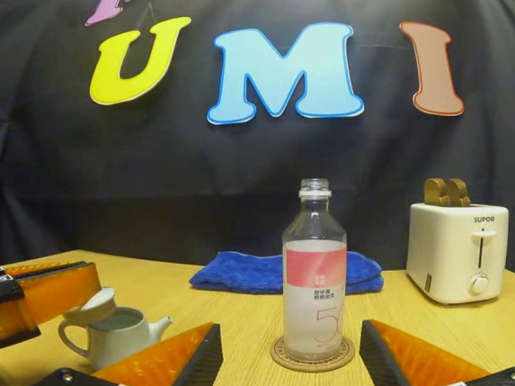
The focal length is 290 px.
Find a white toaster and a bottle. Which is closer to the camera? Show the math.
White toaster: at (457, 235), depth ≈ 35.7 cm
Bottle: at (313, 237), depth ≈ 24.6 cm
Comparison: 24.6 < 35.7
Answer: bottle
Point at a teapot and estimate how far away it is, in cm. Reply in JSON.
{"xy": [121, 334], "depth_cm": 19.0}
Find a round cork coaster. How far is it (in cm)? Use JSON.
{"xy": [345, 354], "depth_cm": 26.2}
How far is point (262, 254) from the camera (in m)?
0.653
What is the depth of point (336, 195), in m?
0.624
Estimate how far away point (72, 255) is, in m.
0.678
